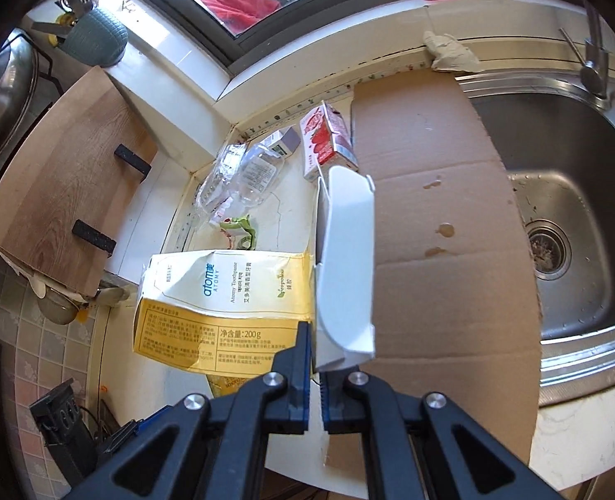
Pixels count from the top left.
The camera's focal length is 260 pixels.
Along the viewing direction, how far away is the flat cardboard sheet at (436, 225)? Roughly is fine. About 0.20 meters.
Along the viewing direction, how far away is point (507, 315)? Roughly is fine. About 0.14 meters.
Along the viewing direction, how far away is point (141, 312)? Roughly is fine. About 0.13 meters.
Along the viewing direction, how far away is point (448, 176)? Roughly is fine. About 0.21 meters.
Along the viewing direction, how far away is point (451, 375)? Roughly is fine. About 0.14 meters.
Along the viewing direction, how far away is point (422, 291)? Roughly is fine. About 0.18 meters.
